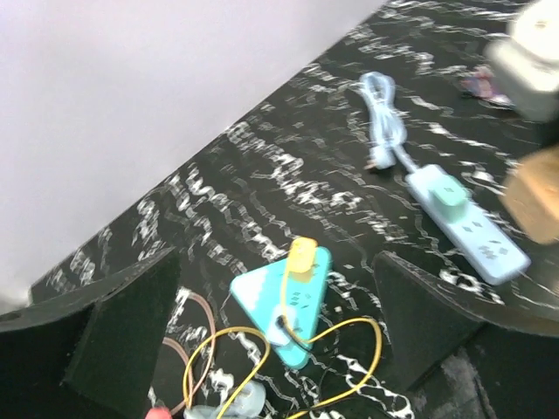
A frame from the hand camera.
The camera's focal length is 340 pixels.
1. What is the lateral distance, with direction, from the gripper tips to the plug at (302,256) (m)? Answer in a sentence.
In the left-right direction, the plug at (302,256) is displaced from the claw by 0.027 m right.
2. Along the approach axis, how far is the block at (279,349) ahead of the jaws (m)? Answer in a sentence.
To be level with the block at (279,349), the gripper must still advance 0.051 m.
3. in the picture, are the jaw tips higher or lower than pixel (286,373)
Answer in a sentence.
In the picture, the jaw tips appear higher than pixel (286,373).
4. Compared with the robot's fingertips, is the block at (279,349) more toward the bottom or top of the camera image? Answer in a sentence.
The block at (279,349) is closer to the bottom edge than the robot's fingertips.
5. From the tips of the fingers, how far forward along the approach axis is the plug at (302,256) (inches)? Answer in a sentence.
The approach-axis offset between the TCP and the plug at (302,256) is 5.5 in.
